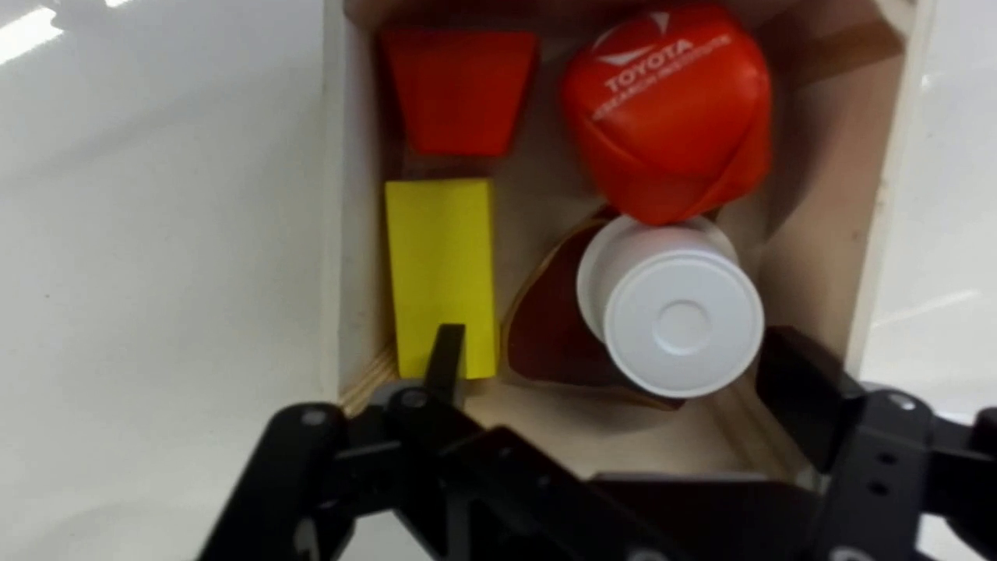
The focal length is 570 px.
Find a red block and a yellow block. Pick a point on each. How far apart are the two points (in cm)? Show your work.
Red block: at (463, 89), depth ≈ 14.9 cm
Yellow block: at (440, 266), depth ≈ 16.3 cm
Gap across the image ≈ 4.6 cm
Depth gap = 16.3 - 14.9 = 1.4 cm
Distance = √(gap across the image² + depth gap²) = √(4.6² + 1.4²) = 4.8 cm
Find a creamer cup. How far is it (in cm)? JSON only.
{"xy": [684, 327], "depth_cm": 13.6}
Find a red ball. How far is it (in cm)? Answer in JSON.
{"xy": [670, 110], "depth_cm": 13.4}
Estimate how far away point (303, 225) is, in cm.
20.4
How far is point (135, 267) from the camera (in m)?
0.21
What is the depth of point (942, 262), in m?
0.19
